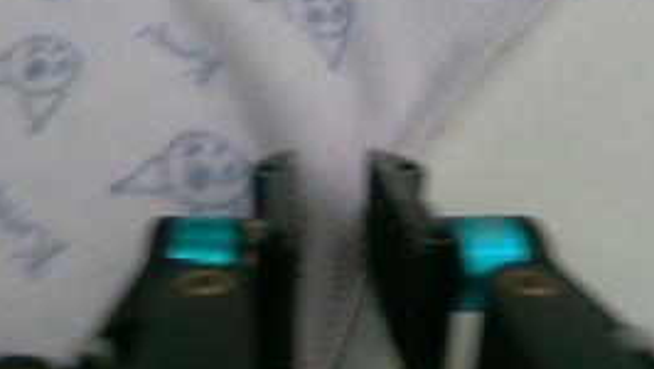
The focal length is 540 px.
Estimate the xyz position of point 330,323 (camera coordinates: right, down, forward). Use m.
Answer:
(0.000, 0.023, 0.090)

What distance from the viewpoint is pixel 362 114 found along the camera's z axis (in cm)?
11.1

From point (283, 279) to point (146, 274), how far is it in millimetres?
19

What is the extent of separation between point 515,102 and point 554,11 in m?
0.034

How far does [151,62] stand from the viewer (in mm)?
123

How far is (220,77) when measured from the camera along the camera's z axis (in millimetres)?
120

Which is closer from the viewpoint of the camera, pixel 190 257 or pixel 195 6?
pixel 190 257

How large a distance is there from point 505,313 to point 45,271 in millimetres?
76

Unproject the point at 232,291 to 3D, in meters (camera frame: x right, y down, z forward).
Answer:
(-0.012, 0.013, 0.066)

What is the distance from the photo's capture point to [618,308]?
11.0 cm

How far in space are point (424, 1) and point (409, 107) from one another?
0.038 m

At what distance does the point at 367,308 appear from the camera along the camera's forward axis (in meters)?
0.091

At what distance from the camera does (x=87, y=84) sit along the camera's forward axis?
0.388ft

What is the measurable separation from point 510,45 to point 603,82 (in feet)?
0.078

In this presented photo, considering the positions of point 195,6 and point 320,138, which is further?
point 195,6

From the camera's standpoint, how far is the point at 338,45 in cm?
12.4

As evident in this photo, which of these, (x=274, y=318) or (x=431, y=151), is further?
(x=431, y=151)

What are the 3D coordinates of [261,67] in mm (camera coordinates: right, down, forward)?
(-15, -26, 119)

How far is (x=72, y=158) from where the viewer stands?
0.344 ft

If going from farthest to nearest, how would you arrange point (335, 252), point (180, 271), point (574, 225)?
point (574, 225), point (335, 252), point (180, 271)

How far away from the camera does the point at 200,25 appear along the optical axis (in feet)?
0.425

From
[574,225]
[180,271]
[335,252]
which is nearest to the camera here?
[180,271]
